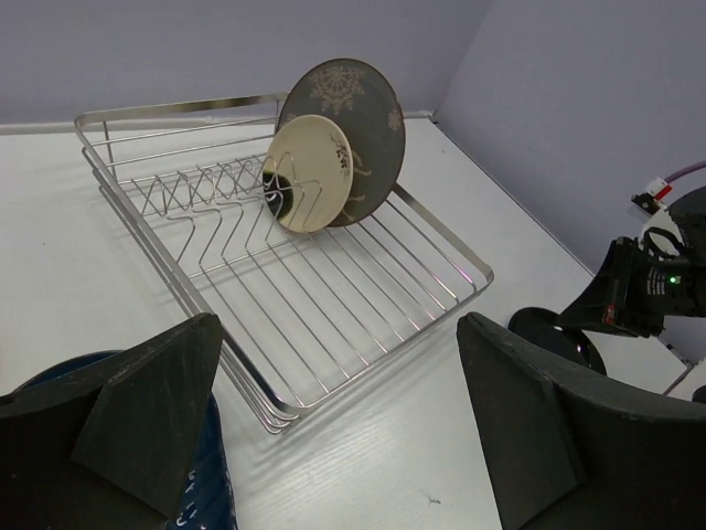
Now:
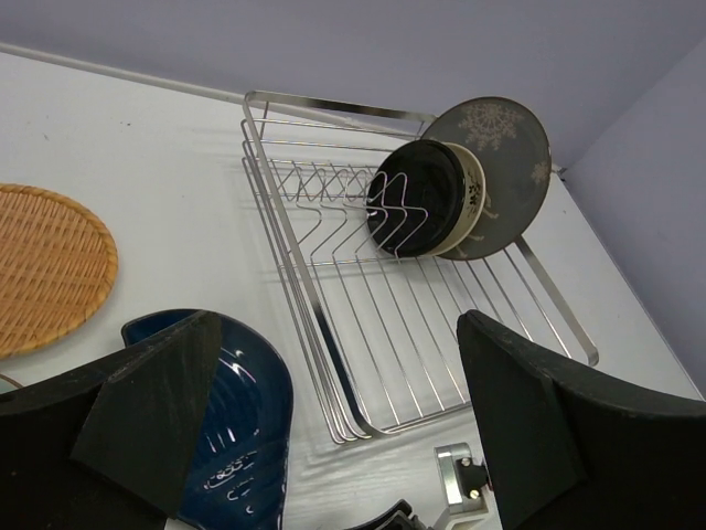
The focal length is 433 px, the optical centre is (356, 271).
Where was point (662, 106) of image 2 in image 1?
[495, 32]
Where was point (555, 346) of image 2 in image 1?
[461, 276]
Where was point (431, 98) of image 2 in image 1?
[282, 76]
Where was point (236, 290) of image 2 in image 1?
[130, 322]
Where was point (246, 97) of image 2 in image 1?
[76, 123]
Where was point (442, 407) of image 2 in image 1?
[367, 365]
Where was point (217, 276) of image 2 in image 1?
[105, 314]
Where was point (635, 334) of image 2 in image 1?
[529, 243]
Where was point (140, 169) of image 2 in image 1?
out of view
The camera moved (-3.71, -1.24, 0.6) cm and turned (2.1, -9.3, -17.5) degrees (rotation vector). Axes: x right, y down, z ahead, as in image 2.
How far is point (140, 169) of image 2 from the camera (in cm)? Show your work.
Same point in image 1: out of view, so can't triangulate
Depth by eye ≈ 50.3 cm
